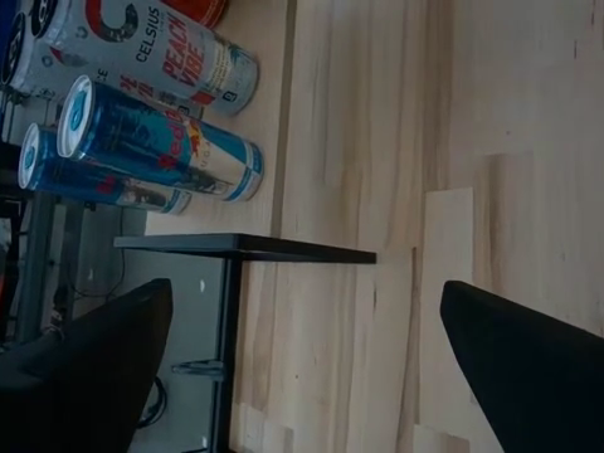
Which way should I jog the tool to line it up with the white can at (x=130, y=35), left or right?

left

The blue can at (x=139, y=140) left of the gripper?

yes

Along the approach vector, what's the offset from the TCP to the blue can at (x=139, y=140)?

5.9 inches

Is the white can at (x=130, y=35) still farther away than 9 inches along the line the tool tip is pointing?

no

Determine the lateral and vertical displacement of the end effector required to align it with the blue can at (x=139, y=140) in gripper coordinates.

left by 3.6 inches, up by 0.9 inches

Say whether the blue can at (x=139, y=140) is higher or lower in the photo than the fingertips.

higher

